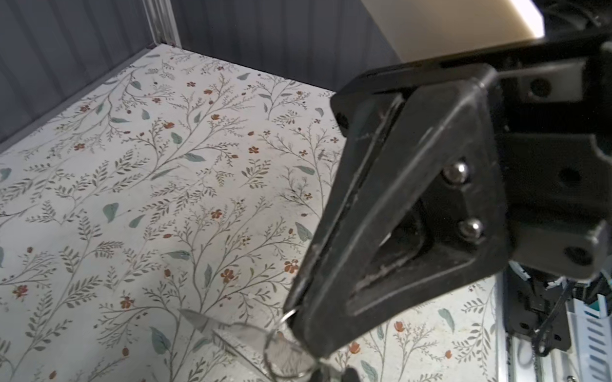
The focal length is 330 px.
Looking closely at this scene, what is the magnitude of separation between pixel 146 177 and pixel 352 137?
1.472 ft

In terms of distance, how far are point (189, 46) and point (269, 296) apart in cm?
63.6

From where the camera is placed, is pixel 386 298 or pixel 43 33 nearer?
pixel 386 298

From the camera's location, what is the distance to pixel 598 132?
0.084 meters

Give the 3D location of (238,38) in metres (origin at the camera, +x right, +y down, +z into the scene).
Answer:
(-0.140, -0.304, 0.726)

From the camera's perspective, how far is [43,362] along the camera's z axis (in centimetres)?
33.4

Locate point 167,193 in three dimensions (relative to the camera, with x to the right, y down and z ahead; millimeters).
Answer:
(-189, 4, 474)

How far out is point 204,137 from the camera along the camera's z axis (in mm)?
551

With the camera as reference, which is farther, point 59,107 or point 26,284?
point 59,107

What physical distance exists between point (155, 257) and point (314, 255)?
0.366 m

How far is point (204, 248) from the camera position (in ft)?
1.373

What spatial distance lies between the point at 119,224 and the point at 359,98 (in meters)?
0.406

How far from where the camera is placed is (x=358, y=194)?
0.316 feet

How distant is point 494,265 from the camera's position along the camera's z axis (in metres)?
0.111

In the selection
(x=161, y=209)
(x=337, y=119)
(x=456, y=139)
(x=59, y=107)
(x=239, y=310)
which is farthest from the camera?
(x=59, y=107)

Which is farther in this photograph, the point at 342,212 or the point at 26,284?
the point at 26,284

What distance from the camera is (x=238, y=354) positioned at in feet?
1.101

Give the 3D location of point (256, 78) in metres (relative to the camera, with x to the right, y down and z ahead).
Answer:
(-0.095, -0.209, 0.670)

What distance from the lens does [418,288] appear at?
0.340 feet

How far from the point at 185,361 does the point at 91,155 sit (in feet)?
1.109

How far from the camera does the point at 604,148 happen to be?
0.082 meters

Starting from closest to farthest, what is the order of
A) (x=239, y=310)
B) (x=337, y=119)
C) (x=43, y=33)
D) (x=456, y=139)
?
(x=456, y=139), (x=337, y=119), (x=239, y=310), (x=43, y=33)

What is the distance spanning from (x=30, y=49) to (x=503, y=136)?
696mm
